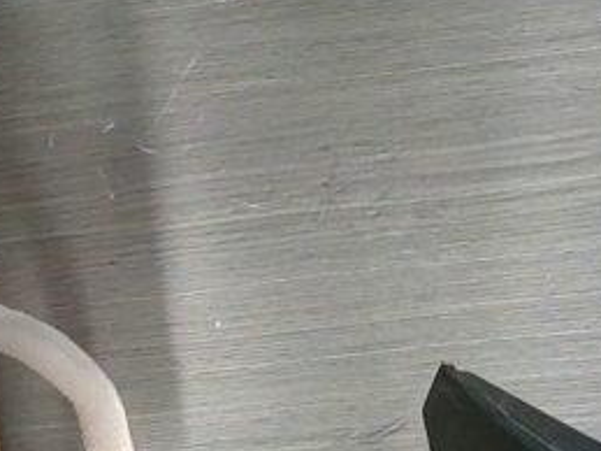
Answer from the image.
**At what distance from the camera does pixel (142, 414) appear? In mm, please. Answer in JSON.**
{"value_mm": 396}

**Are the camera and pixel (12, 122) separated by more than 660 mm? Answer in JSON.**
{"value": false}

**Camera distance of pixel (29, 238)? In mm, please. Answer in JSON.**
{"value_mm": 381}

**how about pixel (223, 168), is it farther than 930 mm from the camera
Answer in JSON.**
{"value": false}

